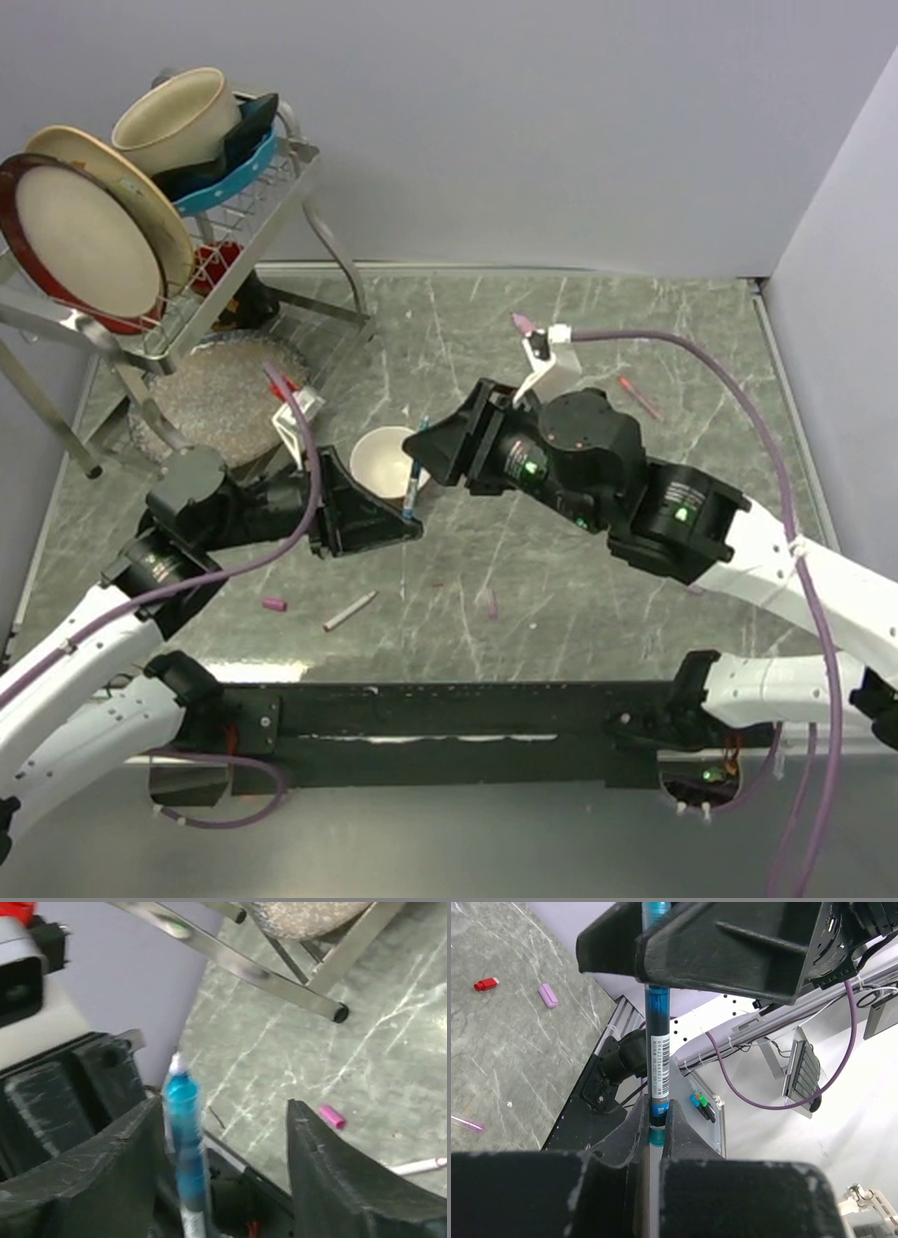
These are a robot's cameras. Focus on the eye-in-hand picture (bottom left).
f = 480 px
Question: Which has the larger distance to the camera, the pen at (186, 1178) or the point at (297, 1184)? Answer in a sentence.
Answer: Between the pen at (186, 1178) and the point at (297, 1184), the greater distance from the camera belongs to the pen at (186, 1178).

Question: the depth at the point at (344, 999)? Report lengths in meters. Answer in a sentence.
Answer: Measured from the camera, the point at (344, 999) is 0.539 m away.

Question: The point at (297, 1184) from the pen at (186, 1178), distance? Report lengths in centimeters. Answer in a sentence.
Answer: A straight line from the point at (297, 1184) to the pen at (186, 1178) would be 3.8 cm long.

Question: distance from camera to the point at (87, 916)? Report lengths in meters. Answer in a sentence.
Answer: From the viewpoint of this photo, the point at (87, 916) is 0.663 m away.

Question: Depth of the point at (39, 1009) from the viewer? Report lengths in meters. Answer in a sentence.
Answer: The point at (39, 1009) has a depth from the camera of 0.213 m.

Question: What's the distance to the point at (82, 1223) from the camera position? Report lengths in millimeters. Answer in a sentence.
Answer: In camera coordinates, the point at (82, 1223) has a depth of 81 mm.

